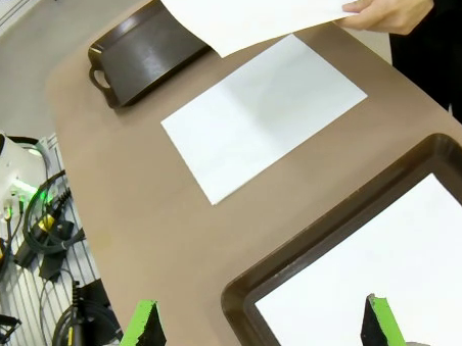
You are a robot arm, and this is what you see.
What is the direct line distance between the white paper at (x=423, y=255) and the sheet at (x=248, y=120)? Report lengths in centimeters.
About 34.3 cm apart.
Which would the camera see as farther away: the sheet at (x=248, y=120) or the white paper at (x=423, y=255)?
The sheet.
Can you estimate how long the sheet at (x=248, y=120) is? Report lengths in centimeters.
It's 29.6 cm long.
